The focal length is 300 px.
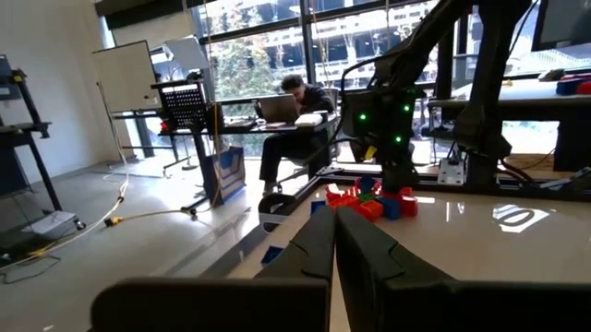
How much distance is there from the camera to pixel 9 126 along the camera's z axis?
248.8 cm

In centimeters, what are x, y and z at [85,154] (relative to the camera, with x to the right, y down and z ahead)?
(-311.2, -21.2, 433.0)

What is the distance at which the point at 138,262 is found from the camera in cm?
212.7

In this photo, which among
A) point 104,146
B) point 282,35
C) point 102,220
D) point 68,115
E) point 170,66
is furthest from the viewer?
point 104,146

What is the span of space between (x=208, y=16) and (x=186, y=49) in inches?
21.44

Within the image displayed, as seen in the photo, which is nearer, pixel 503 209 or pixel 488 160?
pixel 503 209

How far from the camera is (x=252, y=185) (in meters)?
3.35

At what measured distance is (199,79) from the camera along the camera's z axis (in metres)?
2.42

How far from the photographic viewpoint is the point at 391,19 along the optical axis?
112.69 inches

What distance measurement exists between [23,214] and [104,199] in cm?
70.6

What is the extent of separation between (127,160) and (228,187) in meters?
2.60

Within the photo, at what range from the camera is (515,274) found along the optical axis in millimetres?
388

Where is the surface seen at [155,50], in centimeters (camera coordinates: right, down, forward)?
(-180.2, -150.1, 374.8)

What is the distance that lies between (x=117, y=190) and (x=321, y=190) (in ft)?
12.12

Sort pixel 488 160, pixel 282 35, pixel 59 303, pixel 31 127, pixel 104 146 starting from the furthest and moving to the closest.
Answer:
pixel 104 146 → pixel 282 35 → pixel 31 127 → pixel 59 303 → pixel 488 160

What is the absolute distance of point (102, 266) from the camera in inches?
83.36

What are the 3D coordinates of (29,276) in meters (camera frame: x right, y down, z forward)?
(-1.926, 0.768, 2.120)

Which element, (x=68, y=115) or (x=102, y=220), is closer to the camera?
(x=102, y=220)

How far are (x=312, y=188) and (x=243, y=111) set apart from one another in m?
3.14

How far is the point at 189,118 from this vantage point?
8.413ft

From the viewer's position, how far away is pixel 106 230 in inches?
105.70

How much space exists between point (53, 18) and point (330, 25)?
3.60 m
